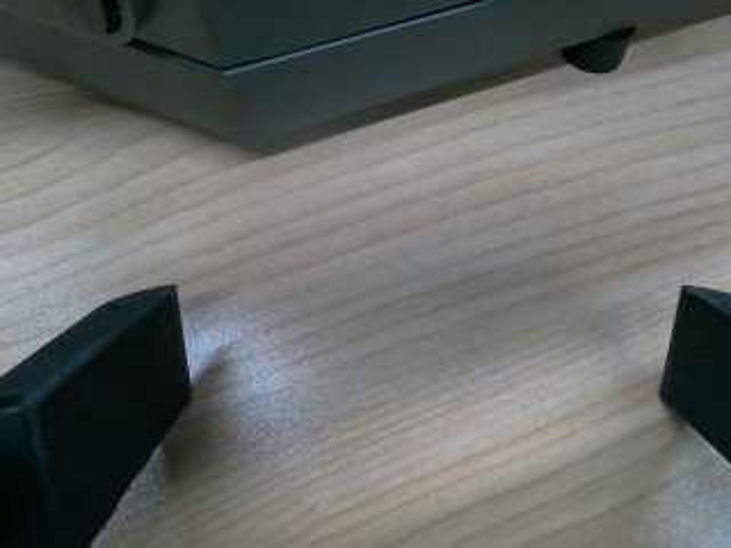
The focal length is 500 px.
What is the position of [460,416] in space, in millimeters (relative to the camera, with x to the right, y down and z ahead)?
(22, 33, 115)

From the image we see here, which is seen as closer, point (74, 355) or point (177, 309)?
point (74, 355)

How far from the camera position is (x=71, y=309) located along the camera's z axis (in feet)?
0.419

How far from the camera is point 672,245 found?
0.136m

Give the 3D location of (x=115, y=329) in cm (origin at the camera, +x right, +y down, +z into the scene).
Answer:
(-3.7, 0.8, 7.5)

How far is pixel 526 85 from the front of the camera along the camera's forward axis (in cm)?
16.6

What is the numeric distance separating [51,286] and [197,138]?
6.0cm

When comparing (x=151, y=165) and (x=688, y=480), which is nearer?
(x=688, y=480)

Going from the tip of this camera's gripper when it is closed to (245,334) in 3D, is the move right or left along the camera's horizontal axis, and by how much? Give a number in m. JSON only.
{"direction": "left", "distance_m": 0.042}

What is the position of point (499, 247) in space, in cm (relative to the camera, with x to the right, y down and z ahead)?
(3.7, -0.7, 13.6)

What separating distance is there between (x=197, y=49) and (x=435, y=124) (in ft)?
0.249

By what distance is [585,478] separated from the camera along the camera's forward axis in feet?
0.353

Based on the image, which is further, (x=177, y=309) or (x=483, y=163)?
(x=483, y=163)

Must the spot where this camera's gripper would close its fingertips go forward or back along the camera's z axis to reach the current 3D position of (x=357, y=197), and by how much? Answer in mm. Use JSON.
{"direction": "forward", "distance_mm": 31}

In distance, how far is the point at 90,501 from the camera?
67 millimetres

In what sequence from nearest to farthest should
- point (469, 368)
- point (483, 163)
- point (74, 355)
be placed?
point (74, 355), point (469, 368), point (483, 163)

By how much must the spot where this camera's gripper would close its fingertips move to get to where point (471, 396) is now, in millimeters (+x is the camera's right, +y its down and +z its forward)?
(13, 21, 3)

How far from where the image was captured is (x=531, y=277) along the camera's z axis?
0.432ft

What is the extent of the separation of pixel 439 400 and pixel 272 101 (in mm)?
85

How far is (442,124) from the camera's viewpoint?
0.518 feet

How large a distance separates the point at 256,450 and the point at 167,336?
0.039 meters

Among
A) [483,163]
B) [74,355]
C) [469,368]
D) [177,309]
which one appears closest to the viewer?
[74,355]

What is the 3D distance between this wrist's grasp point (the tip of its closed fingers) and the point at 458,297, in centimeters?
2.0

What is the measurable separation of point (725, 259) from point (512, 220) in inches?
2.31

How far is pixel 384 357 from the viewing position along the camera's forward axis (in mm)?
122

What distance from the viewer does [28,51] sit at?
147 mm

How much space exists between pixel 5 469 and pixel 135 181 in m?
0.106
